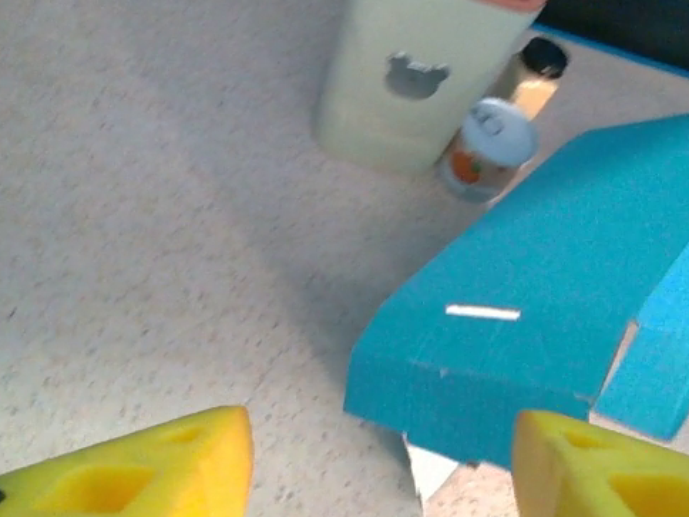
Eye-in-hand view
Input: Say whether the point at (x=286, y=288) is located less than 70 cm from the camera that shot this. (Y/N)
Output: Y
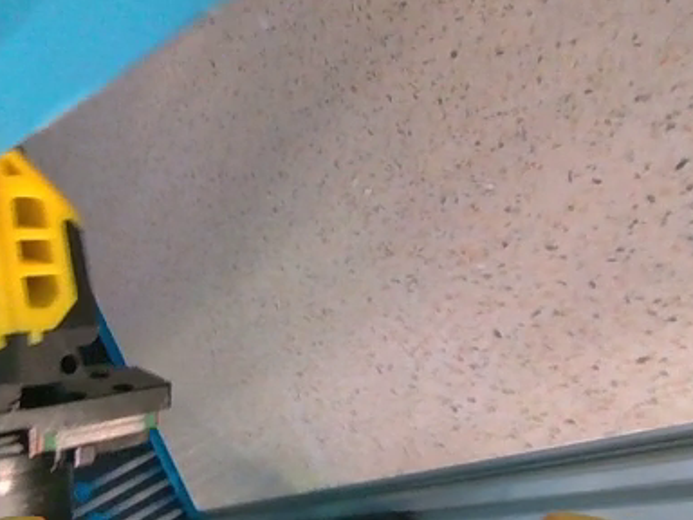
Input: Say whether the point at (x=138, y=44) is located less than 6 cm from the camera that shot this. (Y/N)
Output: N
